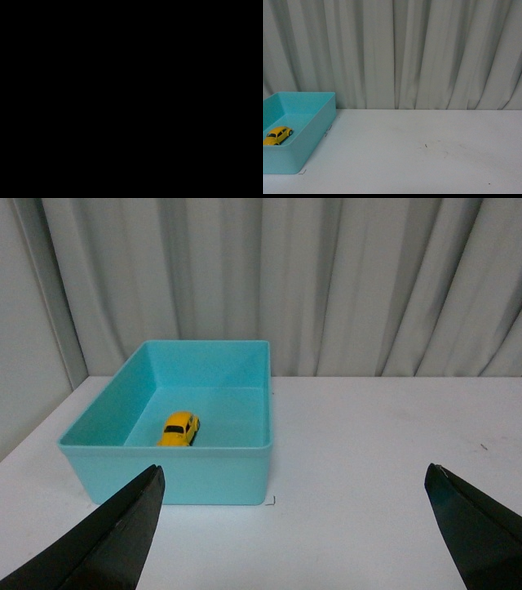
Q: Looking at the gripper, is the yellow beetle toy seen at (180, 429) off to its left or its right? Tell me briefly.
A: Left!
